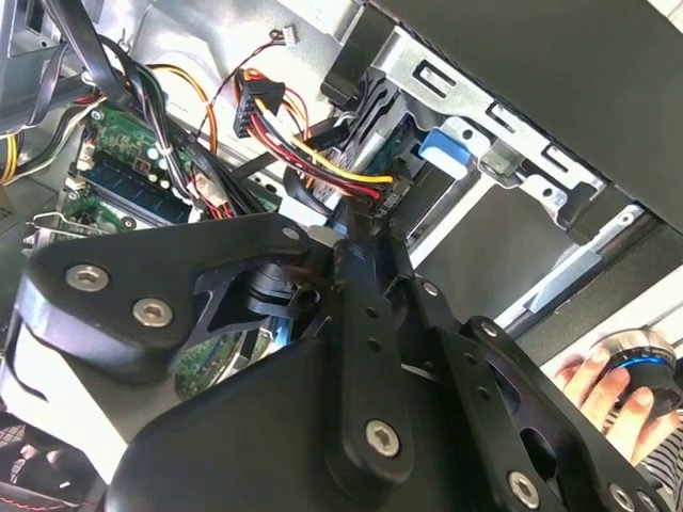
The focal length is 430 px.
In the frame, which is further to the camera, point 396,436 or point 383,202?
point 383,202

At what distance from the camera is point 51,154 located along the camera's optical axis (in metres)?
0.30

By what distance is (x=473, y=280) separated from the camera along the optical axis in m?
0.23

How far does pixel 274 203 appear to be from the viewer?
313mm

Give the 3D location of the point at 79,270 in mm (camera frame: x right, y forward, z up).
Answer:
(-43, 70, -3)

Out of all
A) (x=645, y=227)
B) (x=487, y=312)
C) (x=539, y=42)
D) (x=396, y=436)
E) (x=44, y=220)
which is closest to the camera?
(x=396, y=436)

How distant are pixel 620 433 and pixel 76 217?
47.1cm

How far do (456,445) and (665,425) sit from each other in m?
0.42

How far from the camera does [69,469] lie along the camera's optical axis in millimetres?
315

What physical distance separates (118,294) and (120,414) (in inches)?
0.75

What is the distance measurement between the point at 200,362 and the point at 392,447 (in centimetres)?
37.9

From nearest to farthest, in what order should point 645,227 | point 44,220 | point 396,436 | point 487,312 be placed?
point 396,436, point 645,227, point 487,312, point 44,220

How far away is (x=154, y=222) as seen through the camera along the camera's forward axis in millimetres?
298

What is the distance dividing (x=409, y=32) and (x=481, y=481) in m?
0.10

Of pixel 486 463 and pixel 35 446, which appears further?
pixel 35 446

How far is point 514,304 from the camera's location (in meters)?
0.16

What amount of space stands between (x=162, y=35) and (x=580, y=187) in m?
0.26

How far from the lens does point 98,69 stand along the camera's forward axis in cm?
16.7

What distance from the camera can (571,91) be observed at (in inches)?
4.41

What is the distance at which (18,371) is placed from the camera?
0.244ft

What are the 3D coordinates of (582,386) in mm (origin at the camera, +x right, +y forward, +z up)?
(216, 373, -118)

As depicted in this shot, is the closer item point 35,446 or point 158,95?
point 158,95

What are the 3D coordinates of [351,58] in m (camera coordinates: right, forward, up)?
(0.003, 0.115, 0.053)
